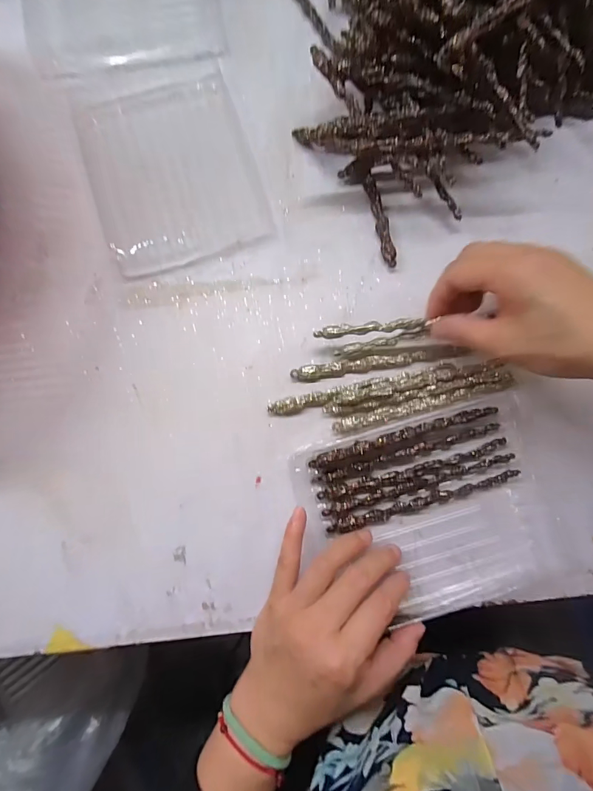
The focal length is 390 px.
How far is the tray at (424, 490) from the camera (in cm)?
30.4
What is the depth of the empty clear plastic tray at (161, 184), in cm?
36.3
